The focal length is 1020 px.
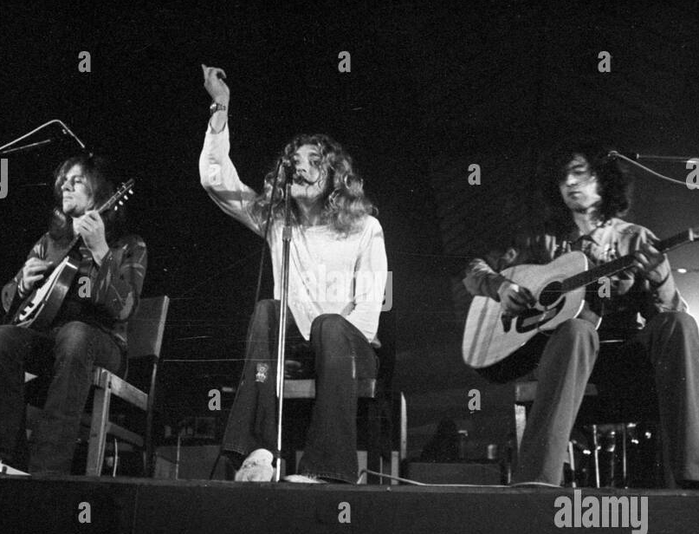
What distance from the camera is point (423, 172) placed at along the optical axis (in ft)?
10.7

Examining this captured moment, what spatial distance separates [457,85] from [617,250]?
725 mm

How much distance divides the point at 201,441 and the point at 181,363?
258mm

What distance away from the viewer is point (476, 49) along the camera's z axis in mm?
3267

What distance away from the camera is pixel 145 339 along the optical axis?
3.18 meters

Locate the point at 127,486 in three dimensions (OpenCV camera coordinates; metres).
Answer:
(-0.48, 0.47, 2.17)

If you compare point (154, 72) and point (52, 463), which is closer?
point (52, 463)

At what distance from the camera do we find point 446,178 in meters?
3.23

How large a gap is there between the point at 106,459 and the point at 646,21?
7.16 ft

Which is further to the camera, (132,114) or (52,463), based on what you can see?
(132,114)

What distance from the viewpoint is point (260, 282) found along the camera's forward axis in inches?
124

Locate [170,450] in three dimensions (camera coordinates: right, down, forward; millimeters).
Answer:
(-561, 573, 3167)

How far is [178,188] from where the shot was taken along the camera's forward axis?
336 centimetres

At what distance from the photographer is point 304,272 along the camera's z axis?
3131 mm

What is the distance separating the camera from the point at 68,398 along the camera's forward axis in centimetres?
290

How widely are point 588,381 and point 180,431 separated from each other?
125 centimetres

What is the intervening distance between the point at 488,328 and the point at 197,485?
121 centimetres

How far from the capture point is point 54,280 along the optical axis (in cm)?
326

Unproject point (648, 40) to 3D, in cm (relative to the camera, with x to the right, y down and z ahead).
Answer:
(91, -69, 316)

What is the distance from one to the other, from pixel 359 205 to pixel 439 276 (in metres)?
0.36
